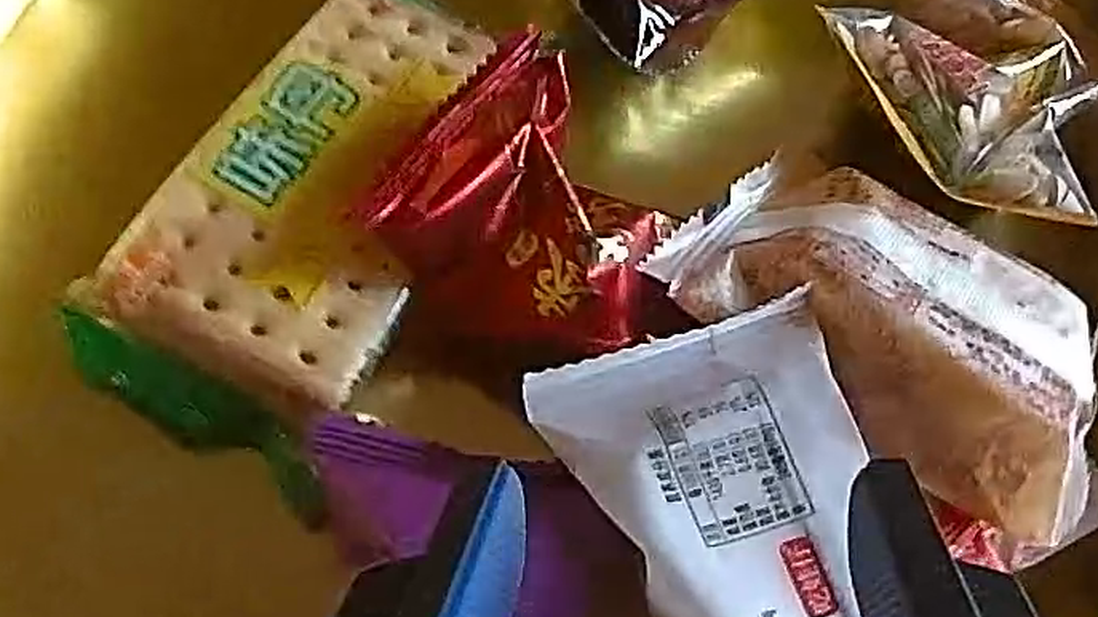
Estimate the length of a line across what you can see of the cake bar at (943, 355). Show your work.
Actual size ≈ 7.4 cm
Edges: (764, 206), (1089, 476)
Apparent size = sqrt((1089 - 764)^2 + (476 - 206)^2) = 423 px
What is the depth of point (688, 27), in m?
0.206
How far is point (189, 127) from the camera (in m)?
0.181
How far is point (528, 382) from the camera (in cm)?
14.3
